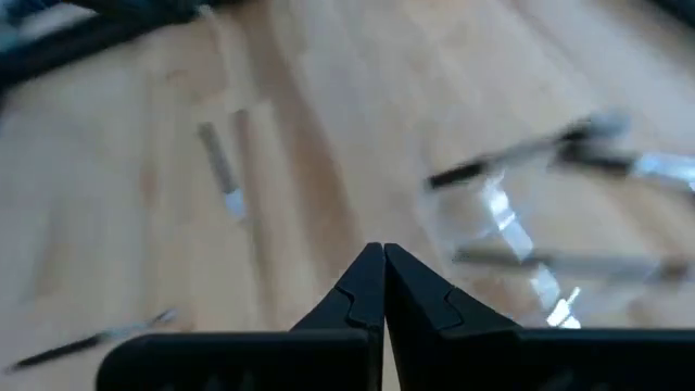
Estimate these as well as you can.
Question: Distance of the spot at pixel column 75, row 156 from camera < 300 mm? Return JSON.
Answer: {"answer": false}

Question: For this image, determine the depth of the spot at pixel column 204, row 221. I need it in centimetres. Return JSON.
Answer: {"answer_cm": 31.0}

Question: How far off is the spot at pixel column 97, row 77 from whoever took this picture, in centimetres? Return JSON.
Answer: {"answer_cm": 46.3}

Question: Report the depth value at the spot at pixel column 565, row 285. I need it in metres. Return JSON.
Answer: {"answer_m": 0.223}

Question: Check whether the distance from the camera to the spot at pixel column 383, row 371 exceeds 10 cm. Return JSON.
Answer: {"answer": true}

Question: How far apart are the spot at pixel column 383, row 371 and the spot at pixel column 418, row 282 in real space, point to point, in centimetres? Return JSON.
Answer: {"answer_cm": 17.1}

